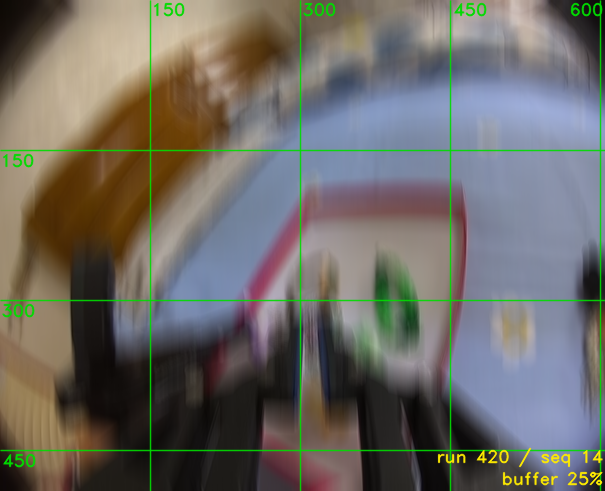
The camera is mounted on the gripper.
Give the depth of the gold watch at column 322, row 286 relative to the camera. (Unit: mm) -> 222
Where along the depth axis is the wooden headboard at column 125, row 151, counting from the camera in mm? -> 618
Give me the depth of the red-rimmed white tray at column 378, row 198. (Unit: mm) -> 265
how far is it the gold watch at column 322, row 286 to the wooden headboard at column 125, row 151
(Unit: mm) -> 930
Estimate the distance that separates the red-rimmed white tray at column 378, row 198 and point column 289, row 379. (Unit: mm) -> 242
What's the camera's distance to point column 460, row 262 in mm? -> 184
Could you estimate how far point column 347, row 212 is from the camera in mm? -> 301
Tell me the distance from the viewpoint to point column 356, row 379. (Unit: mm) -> 70
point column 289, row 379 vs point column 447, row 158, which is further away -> point column 447, row 158
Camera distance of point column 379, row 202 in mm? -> 269
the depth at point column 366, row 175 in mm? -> 330
